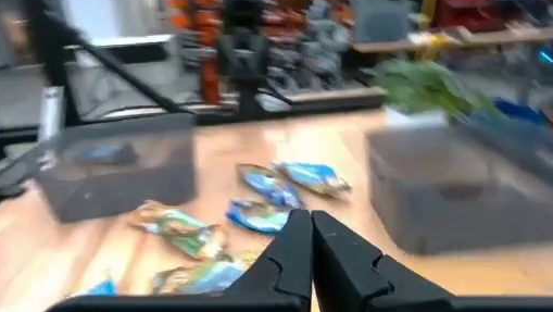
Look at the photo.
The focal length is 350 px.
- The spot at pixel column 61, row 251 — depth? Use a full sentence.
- In camera coordinates, the spot at pixel column 61, row 251 has a depth of 37.3 centimeters.
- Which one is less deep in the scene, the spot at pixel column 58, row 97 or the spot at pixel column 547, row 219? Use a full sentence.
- Measured from the camera, the closer of the spot at pixel column 58, row 97 and the spot at pixel column 547, row 219 is the spot at pixel column 547, row 219.
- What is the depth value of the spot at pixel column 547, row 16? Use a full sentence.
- The spot at pixel column 547, row 16 has a depth from the camera of 282.2 centimeters.
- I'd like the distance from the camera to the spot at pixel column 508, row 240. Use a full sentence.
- In camera coordinates, the spot at pixel column 508, row 240 has a depth of 32.6 centimeters.
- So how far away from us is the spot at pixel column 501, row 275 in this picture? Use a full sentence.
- In camera coordinates, the spot at pixel column 501, row 275 has a depth of 30.1 centimeters.
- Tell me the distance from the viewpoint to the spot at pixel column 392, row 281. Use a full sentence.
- The spot at pixel column 392, row 281 has a depth from the camera of 6.2 centimeters.
